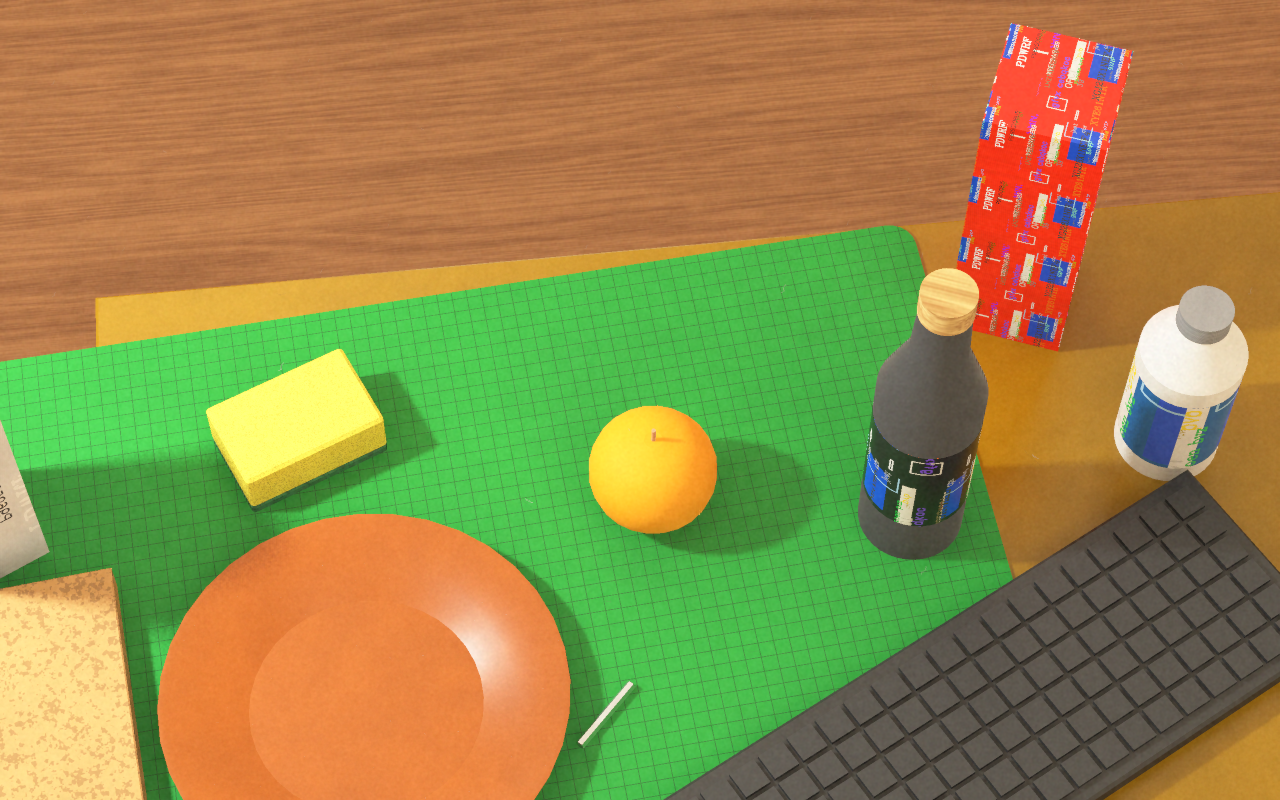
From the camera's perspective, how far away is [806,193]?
8.822 feet

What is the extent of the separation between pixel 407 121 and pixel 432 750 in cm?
129.0

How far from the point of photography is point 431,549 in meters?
1.584

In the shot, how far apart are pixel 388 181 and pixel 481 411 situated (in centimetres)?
107.8

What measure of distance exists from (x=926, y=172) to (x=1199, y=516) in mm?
1145

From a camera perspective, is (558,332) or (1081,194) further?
(558,332)

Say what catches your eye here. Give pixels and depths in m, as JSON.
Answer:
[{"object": "bottle", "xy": [1182, 386], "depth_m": 1.545}, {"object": "box", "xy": [1038, 180], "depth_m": 1.539}]

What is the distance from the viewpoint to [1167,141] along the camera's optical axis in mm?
2723

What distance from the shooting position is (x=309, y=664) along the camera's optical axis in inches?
61.36

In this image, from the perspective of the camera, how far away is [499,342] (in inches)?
65.87

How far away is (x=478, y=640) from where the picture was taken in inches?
61.56

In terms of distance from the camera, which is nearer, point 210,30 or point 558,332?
point 558,332

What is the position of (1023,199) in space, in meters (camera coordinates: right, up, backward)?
(0.213, 0.111, -1.557)

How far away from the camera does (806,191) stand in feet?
8.826

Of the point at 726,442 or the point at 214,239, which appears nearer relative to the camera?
the point at 726,442

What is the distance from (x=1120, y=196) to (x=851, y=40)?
31.3cm

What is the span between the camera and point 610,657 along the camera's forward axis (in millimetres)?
1566

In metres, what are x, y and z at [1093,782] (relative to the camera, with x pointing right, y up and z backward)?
(0.245, -0.206, -1.513)
